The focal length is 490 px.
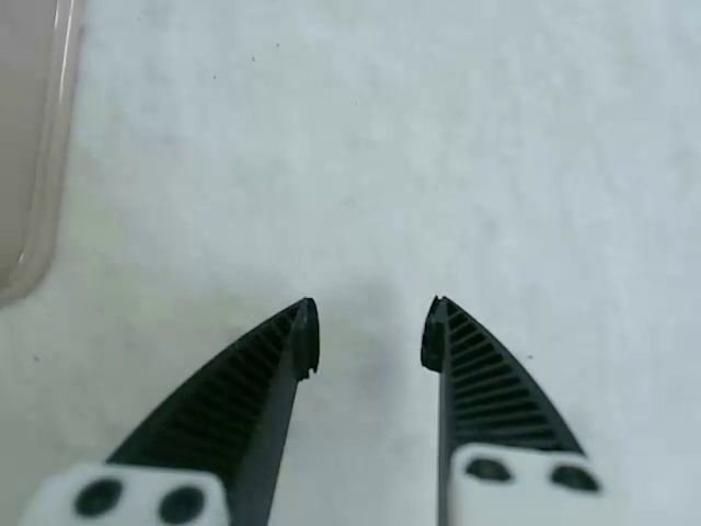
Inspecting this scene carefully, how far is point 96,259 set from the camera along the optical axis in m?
0.183

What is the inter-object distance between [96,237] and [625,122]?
0.724 feet

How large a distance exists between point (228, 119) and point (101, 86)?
0.051 m

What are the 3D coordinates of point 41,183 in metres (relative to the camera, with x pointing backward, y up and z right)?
(-0.181, 0.029, -0.116)

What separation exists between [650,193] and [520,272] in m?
0.067

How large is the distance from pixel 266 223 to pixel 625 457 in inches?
6.75

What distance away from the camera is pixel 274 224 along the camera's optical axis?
0.644 ft

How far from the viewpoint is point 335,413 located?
190mm

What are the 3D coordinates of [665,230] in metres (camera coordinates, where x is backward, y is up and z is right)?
(-0.210, 0.014, 0.129)

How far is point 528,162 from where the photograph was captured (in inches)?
8.25

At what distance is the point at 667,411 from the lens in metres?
0.202

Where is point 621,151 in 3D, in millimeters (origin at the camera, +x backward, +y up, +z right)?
(-212, 48, 112)

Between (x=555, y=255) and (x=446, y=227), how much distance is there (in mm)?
47

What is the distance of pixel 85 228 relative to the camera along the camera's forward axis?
0.184m

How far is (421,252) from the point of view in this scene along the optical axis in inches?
7.92

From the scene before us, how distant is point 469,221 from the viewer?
0.205m

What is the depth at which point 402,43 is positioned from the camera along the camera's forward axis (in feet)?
0.688

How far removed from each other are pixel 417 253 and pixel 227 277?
76 mm
